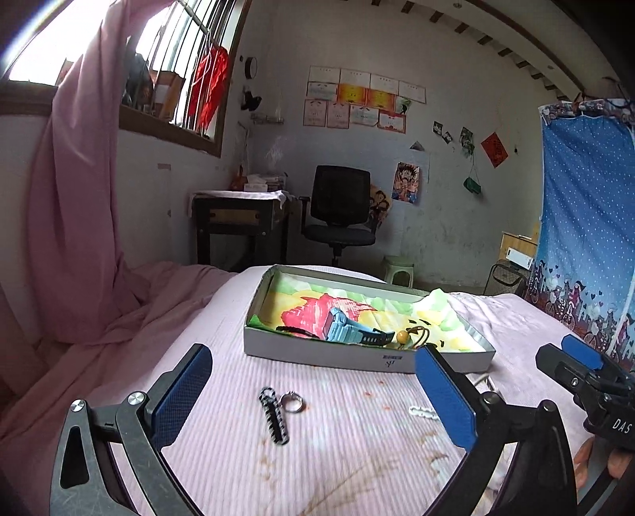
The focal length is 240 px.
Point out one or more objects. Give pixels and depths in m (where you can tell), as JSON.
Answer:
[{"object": "green stool", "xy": [399, 270], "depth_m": 1.846}, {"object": "office chair", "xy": [341, 214], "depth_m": 1.892}, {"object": "black clip", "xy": [274, 414], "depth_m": 0.176}, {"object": "bead cord", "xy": [412, 335]}, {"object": "blue watch", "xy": [349, 329], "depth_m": 0.275}, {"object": "silver ring", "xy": [293, 401]}]

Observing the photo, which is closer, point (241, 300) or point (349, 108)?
point (241, 300)

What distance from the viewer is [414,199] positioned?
6.894ft

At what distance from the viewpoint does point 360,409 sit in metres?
0.199

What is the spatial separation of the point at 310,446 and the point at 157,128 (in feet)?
3.146

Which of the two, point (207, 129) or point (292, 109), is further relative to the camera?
point (292, 109)

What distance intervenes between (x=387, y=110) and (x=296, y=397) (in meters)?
2.432

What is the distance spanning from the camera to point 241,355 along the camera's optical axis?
0.840 feet

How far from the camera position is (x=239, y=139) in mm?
1536

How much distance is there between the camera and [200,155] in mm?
1005

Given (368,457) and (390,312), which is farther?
(390,312)

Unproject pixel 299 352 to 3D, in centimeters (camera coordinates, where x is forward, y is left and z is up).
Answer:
(25.1, 1.5, -8.0)

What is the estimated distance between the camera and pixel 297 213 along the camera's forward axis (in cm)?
213.1

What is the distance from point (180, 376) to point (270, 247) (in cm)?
214.4

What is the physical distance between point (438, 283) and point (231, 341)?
2512 mm

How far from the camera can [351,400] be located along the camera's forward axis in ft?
0.689

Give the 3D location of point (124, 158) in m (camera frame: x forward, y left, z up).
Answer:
(0.490, 0.549, 0.345)

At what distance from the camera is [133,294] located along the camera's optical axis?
1.768ft
